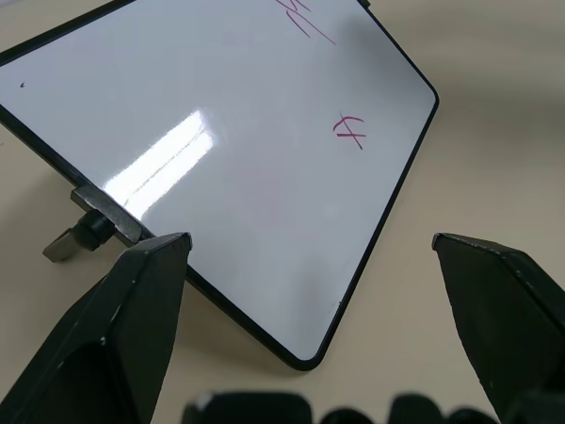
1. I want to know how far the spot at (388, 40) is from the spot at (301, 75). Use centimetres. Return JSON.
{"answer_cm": 12.8}
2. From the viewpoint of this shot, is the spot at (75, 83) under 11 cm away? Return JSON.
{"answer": false}
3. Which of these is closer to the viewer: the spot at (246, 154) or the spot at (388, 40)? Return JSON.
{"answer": "spot at (246, 154)"}
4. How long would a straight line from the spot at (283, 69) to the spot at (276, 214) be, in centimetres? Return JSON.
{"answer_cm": 10.2}
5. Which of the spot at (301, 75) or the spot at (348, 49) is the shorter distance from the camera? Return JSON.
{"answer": "spot at (301, 75)"}
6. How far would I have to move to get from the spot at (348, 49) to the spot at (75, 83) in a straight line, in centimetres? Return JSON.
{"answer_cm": 20.5}
